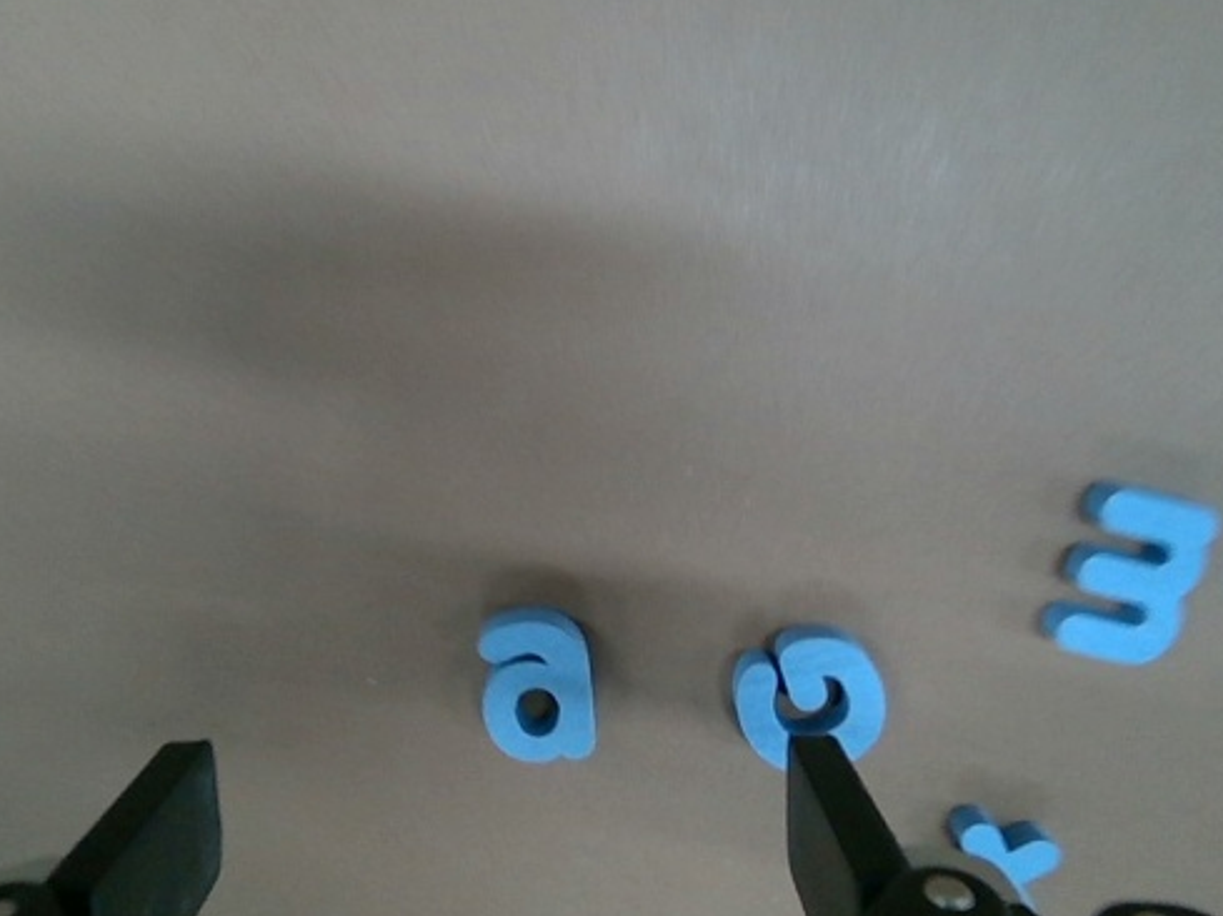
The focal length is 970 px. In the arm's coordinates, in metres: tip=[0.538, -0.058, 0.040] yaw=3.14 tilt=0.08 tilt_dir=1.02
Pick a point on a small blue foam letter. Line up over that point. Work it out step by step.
Small blue foam letter: at (541, 681)
Going straight down, the gripper lands at: (521, 651)
Error right in the picture ~ 0.005 m
Error up in the picture ~ -0.007 m
Picture right, in the arm's axes = (cos(yaw), sin(yaw)) = (cos(3.14), sin(3.14)) = (-1.000, 0.002)
Picture up, in the arm's axes = (-sin(yaw), cos(yaw)) = (-0.002, -1.000)
Move = error right * picture right + error up * picture up = 0.005 * (-1.000, 0.002) + (-0.007) * (-0.002, -1.000) = (-0.005, 0.007) m
Target = tip + move = (0.538, -0.058) + (-0.005, 0.007) = (0.533, -0.051) m
Length of the move = sqrt((-0.005)**2 + 0.007**2) = 0.009 m
Lined up before moving (within 0.02 m)? 0.009 < 0.02, so yes
